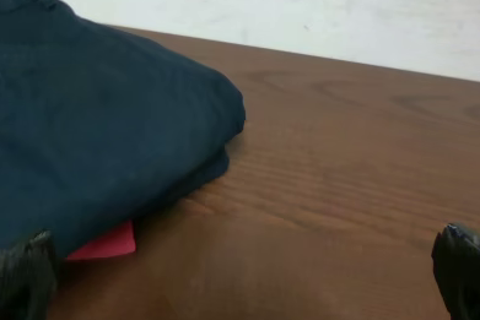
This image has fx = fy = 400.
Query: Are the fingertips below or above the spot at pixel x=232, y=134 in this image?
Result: below
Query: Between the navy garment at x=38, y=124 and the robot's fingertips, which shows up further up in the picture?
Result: the navy garment at x=38, y=124
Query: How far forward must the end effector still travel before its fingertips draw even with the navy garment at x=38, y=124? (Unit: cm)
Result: roughly 11.2 centimeters
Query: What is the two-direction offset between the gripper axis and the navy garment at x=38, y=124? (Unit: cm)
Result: left: 10.9 centimeters, down: 2.8 centimeters
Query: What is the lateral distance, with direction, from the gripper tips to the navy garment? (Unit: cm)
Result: left: 10.9 centimeters
